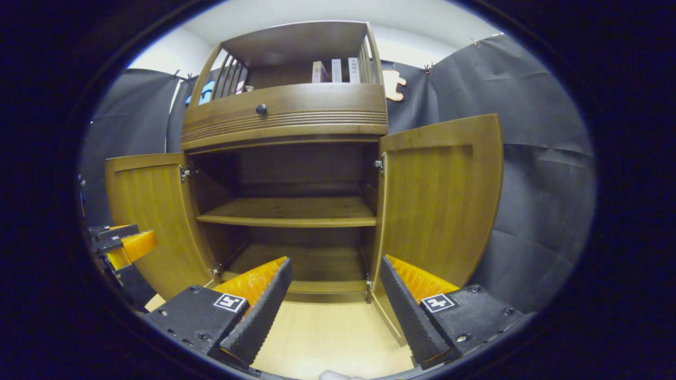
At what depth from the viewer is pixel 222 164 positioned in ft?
1.929

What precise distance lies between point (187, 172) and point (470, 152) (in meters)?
0.623

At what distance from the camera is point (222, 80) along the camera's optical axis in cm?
46.4

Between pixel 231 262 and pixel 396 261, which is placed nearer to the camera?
pixel 396 261

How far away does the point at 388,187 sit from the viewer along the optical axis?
0.352 meters

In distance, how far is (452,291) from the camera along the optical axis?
67 mm

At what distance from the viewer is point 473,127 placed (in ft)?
0.414

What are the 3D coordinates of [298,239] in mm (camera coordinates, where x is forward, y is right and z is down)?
(825, -197, 284)

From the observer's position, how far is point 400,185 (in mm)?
298

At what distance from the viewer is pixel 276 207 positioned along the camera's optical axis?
0.552 m

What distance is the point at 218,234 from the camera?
54.3cm

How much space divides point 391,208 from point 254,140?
36.0 centimetres

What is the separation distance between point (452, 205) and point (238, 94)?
53.1cm

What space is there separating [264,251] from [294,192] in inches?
14.22

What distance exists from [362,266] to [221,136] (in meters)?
0.711

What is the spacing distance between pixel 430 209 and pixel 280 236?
77.3 centimetres

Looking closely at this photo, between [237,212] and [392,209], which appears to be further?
[237,212]

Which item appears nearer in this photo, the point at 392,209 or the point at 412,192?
the point at 412,192

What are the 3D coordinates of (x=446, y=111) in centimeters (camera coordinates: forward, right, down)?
(83.6, 68.6, -57.1)

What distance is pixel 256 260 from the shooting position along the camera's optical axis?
65.3 centimetres

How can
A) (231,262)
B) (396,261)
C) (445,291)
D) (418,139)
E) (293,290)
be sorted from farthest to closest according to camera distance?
(231,262) > (293,290) > (418,139) > (396,261) > (445,291)

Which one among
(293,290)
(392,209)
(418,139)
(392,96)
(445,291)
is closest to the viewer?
(445,291)

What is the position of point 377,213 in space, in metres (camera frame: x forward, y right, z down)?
(0.423, 0.098, 0.065)
